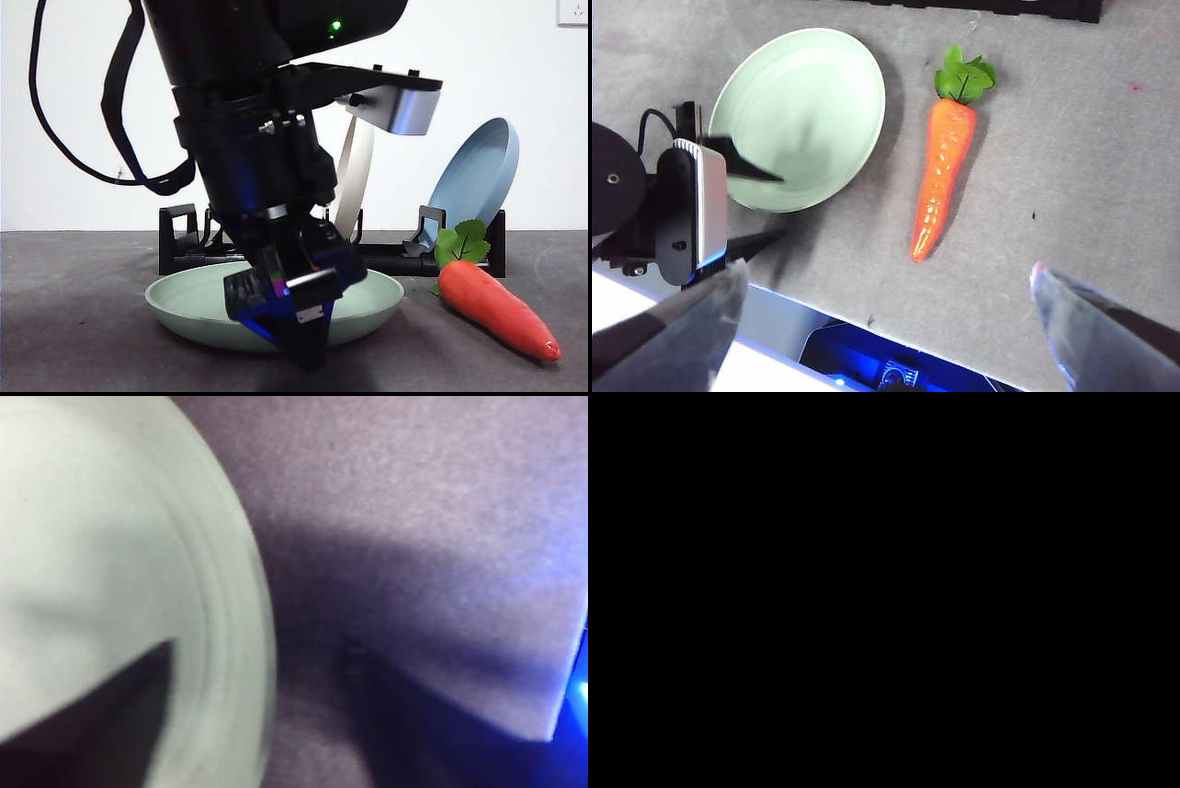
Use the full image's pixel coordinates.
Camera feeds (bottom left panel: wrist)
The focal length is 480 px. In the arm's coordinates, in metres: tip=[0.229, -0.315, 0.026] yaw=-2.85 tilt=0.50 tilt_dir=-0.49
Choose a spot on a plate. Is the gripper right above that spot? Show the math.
Plate: pixel (49, 535)
Going straight down, the gripper lands at: (260, 650)
Error right in the image ≈ -0.072 m
Error up in the image ≈ 0.034 m
Image right, in the arm's axes = (cos(yaw), sin(yaw)) = (cos(-2.85), sin(-2.85)) = (-0.958, -0.287)
Image up, in the arm's axes = (-sin(yaw), cos(yaw)) = (0.287, -0.958)
Move = error right × image right + error up × image up = -0.072 × (-0.958, -0.287) + 0.034 × (0.287, -0.958) = (0.079, -0.012) m
Target = tip + move = (0.229, -0.315) + (0.079, -0.012) = (0.308, -0.327) m
Length of the move = √(0.079² + (-0.012)²) = 0.080 m
Lined up (within 0.02 m)? 0.080 ≥ 0.02, so no
